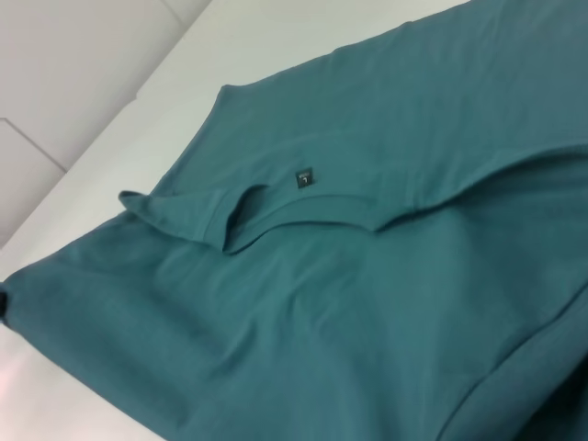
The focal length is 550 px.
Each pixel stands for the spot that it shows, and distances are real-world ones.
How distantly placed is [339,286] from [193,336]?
117mm

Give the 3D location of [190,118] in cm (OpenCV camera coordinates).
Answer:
(-14.7, -14.2, 75.8)

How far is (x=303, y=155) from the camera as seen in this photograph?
494mm

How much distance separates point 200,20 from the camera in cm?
112.1

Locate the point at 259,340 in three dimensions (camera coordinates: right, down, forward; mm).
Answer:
(-26, 76, 361)

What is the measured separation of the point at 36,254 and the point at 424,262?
0.62m

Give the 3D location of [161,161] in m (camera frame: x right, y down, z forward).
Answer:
(-0.177, -0.080, 0.717)

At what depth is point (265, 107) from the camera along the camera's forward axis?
612 mm

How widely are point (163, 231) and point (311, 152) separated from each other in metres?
0.17

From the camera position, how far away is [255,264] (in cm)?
42.6

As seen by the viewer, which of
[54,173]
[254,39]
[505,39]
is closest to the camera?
[505,39]

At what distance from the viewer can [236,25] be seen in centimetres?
93.1

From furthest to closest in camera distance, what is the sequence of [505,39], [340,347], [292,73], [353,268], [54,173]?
[54,173] > [292,73] > [505,39] > [353,268] > [340,347]

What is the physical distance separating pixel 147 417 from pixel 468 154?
0.893 ft

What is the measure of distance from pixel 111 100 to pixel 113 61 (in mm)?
73

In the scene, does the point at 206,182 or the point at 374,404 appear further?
the point at 206,182

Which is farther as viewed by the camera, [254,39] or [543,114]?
[254,39]

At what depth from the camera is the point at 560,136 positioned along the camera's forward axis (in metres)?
0.33

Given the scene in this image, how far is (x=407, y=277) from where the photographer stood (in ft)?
1.07

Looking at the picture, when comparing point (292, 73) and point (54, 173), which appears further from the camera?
point (54, 173)

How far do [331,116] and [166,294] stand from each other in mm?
216

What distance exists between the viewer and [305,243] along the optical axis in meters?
0.41

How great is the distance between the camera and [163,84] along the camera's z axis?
3.147 feet
